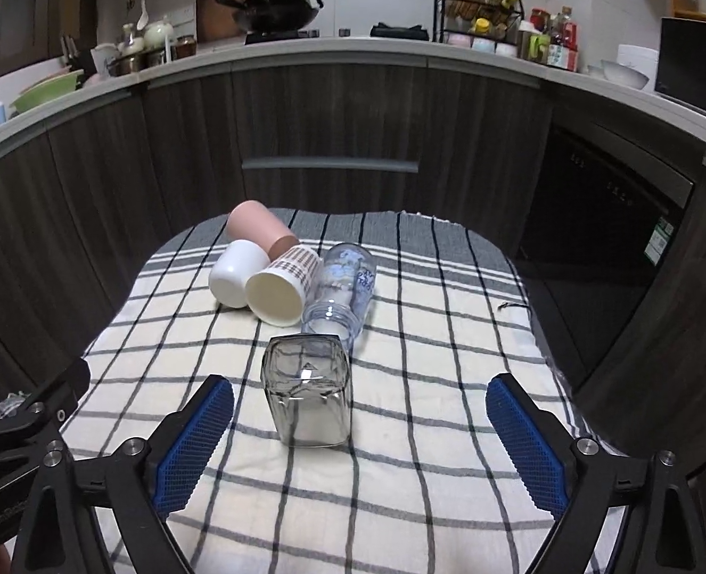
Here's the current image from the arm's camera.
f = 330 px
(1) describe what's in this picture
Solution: A gripper with blue textured pads reaches over a checked cloth holding several cups and a clear bottle-like container, with dark kitchen cabinets and a cluttered counter behind.
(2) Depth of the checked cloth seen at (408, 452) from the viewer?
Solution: The camera is 25.6 cm from the checked cloth seen at (408, 452).
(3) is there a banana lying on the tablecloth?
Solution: No, there's no banana on the tablecloth.
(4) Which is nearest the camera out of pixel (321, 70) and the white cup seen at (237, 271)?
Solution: The white cup seen at (237, 271) is nearer.
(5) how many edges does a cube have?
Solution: 12 edges
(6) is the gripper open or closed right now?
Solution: Open
